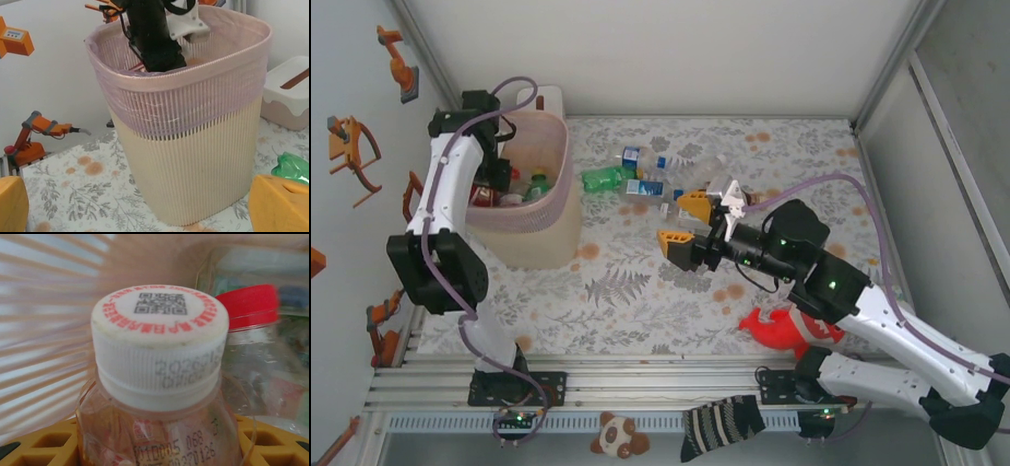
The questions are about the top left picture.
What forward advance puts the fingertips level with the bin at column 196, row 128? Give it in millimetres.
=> 250 millimetres.
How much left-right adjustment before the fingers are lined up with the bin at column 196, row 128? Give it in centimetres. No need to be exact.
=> Right: 8 centimetres.
